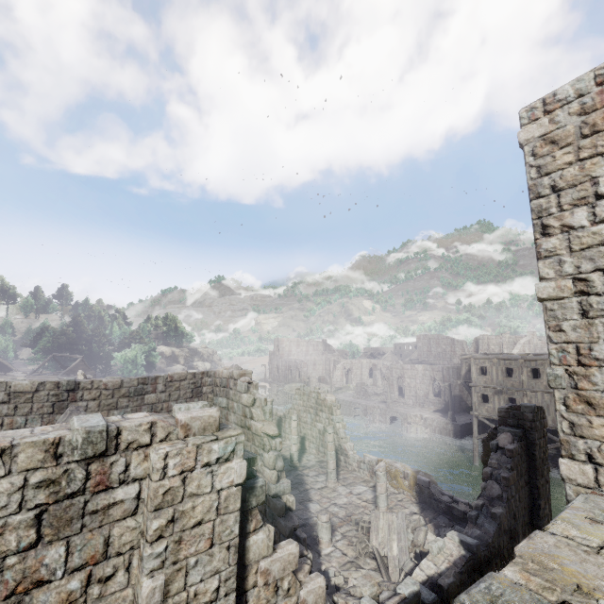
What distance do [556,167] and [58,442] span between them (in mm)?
7909

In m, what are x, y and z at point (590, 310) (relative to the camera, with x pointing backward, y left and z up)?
(-4.29, -4.09, -0.13)

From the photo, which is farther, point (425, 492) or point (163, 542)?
point (425, 492)

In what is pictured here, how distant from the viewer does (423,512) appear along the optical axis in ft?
48.8

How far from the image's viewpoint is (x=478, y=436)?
3006 cm

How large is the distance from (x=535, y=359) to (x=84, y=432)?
33.4 metres

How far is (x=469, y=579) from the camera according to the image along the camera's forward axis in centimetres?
855

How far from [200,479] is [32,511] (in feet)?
5.95

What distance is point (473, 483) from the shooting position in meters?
25.6

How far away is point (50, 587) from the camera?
3406 millimetres

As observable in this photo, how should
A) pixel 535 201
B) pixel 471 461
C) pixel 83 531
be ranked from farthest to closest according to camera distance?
pixel 471 461 → pixel 535 201 → pixel 83 531

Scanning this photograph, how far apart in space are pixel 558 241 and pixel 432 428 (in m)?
41.5

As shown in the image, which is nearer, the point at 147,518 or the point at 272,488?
the point at 147,518

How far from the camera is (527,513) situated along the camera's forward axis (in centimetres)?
1145

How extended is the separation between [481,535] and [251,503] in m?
8.85

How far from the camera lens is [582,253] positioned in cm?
439

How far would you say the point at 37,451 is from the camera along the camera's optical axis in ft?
11.4

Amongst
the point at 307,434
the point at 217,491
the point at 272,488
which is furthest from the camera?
the point at 307,434

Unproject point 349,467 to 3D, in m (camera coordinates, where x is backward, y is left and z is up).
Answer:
(-20.03, -3.16, -10.99)

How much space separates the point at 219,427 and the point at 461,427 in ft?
133

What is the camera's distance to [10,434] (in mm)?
3711

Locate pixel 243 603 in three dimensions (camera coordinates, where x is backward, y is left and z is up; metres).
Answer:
(-4.71, 0.92, -4.71)

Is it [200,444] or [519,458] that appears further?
[519,458]
